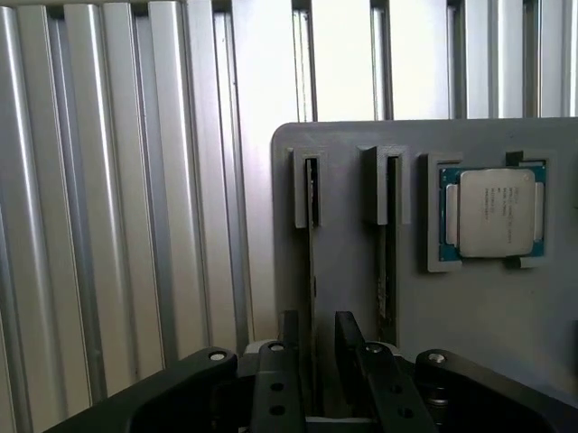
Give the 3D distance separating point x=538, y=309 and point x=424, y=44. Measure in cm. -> approx 15.4 cm
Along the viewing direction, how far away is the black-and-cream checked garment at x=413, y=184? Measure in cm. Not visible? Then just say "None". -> None
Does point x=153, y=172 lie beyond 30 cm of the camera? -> no
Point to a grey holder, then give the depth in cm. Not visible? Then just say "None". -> x=349, y=262, 18.2 cm
